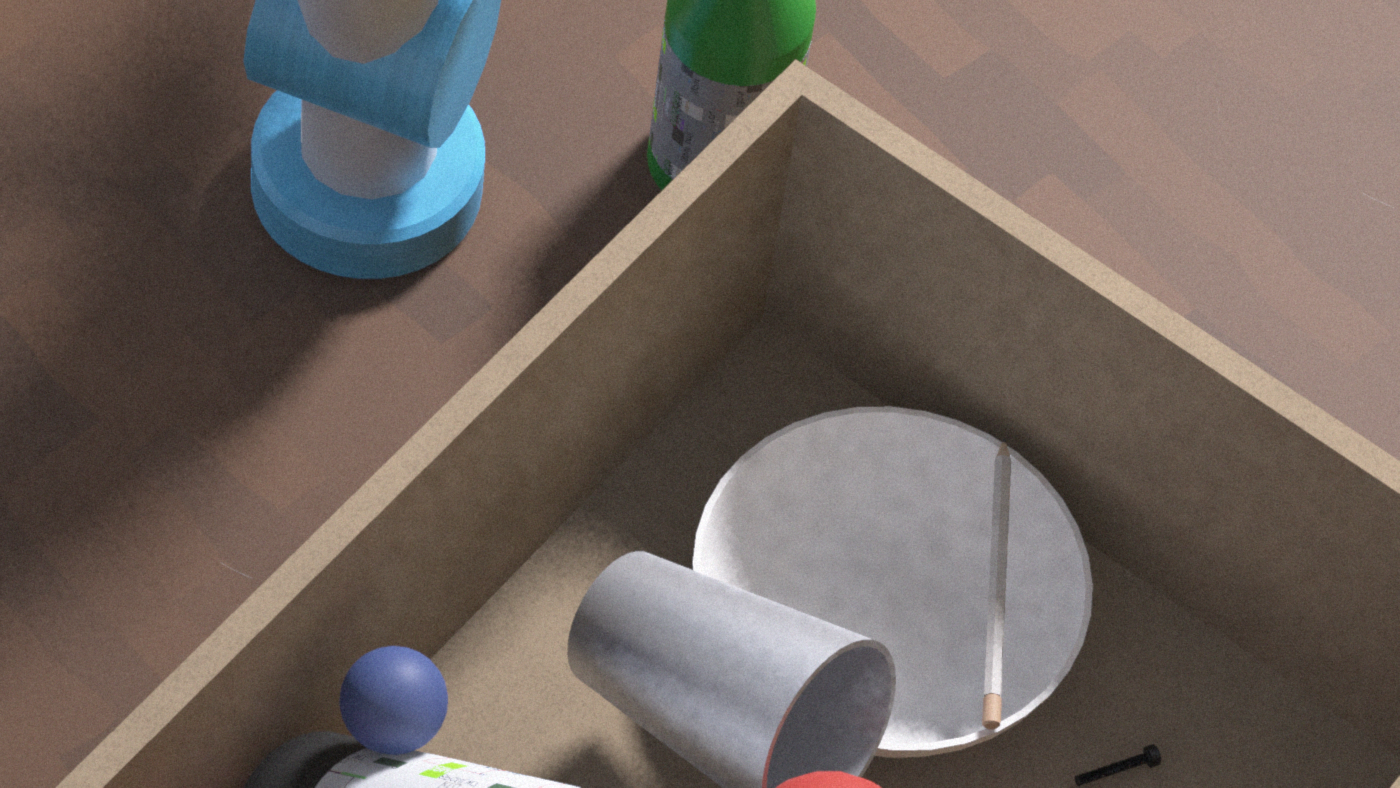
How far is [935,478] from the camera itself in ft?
6.40

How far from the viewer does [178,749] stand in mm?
1711

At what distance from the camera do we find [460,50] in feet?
6.29

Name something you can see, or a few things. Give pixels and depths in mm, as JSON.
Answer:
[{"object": "cup", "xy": [731, 674], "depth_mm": 1773}, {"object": "pencil", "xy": [997, 590], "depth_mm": 1877}]

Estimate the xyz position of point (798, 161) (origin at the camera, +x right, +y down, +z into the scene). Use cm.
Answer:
(4.2, -10.0, 191.3)

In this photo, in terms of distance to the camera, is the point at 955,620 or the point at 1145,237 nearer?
the point at 955,620

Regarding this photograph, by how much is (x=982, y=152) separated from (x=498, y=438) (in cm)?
37.1

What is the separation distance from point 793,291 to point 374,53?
0.22 metres

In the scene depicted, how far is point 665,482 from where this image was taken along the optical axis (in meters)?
1.96

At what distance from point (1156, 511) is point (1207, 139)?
0.26 metres

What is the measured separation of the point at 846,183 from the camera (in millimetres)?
1900

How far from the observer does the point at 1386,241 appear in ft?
6.81

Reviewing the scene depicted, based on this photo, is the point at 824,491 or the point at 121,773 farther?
the point at 824,491

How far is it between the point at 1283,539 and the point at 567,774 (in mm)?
316

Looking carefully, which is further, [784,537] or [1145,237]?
[1145,237]

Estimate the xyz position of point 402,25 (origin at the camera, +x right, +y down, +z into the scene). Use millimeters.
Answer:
(-126, -156, 1884)

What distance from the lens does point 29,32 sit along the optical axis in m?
2.07

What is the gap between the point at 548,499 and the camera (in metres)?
1.91
